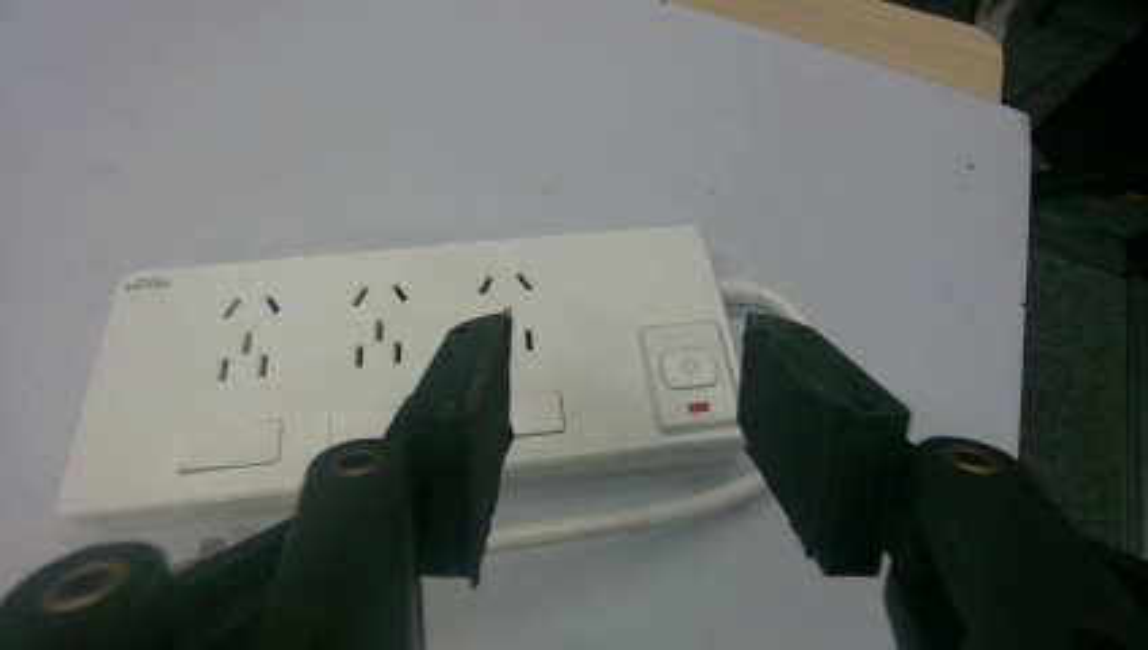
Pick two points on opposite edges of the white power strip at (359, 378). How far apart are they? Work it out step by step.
Physical span ≈ 21.0 cm
Opposite edges: (84, 404), (728, 345)
Apparent span = √((728 - 84)² + (404 - 345)²) = 647 px
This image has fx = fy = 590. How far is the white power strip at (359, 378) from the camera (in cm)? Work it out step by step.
Distance from the camera = focal length · physical span / apparent span = 590 · 21.0 / 647 = 19.1 cm
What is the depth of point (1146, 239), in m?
1.06
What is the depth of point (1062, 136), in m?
1.03
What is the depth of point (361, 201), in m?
0.26
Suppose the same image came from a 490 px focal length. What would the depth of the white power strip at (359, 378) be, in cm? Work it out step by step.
Distance from the camera = focal length · physical span / apparent span = 490 · 21.0 / 647 = 15.9 cm
